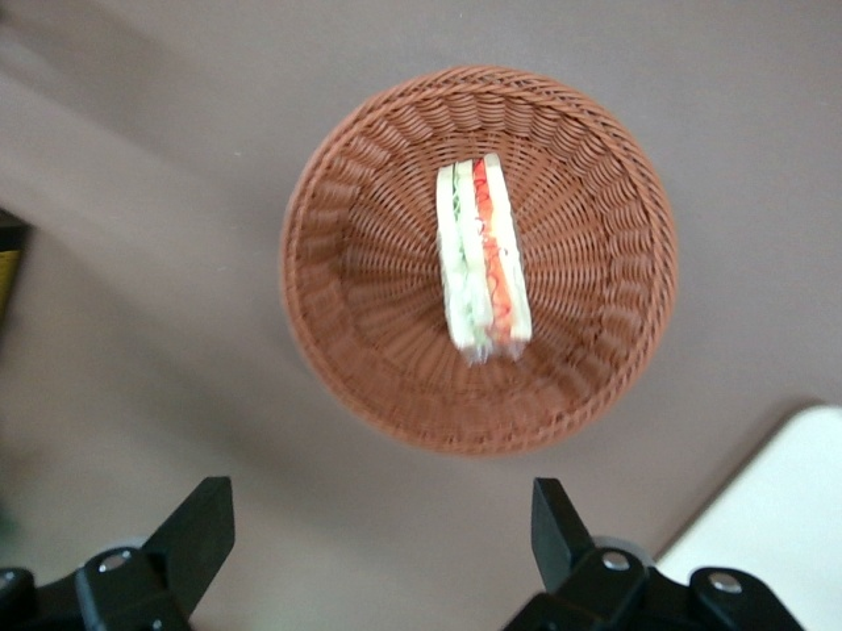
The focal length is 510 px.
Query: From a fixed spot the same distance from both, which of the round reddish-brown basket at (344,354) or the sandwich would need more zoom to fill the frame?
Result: The sandwich
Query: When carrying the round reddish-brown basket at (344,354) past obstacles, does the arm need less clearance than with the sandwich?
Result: No
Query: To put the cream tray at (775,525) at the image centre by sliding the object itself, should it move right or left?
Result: Left
